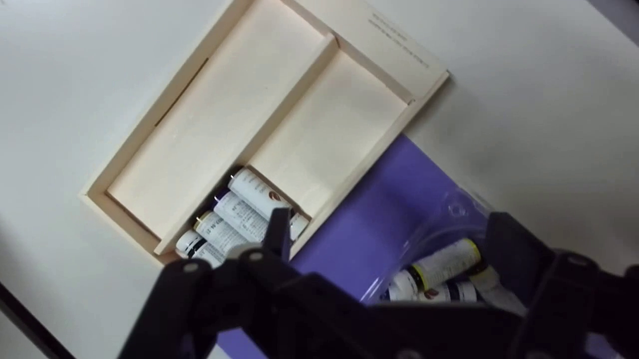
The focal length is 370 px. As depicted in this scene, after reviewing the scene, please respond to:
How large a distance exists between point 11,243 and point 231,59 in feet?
0.925

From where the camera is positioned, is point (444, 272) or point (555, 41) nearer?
point (444, 272)

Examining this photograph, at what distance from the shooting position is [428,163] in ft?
1.072

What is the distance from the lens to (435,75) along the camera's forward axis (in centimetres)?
29.7

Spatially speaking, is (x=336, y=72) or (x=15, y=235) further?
(x=15, y=235)

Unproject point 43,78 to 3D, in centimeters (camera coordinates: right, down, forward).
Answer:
(-26.7, -9.9, 35.3)

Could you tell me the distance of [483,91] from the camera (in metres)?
0.324

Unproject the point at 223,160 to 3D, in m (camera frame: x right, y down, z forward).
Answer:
(-0.090, -0.019, 0.336)

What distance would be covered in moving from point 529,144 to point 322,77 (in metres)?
0.193

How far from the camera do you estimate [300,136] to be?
331mm

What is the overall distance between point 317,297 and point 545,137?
313mm

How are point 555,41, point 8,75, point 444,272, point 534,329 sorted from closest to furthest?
point 534,329
point 444,272
point 555,41
point 8,75

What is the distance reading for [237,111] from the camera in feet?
1.098

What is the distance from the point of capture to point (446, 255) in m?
0.300

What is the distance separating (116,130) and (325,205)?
211mm

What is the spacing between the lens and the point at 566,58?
31.9 cm

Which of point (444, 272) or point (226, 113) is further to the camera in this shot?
point (226, 113)

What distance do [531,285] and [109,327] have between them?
0.371 metres

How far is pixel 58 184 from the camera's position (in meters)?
0.354

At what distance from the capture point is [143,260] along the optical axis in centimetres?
34.7

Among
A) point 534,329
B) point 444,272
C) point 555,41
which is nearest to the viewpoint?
point 534,329

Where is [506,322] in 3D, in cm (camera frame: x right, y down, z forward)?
(4.6, 3.5, 9.1)

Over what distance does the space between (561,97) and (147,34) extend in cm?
37.9
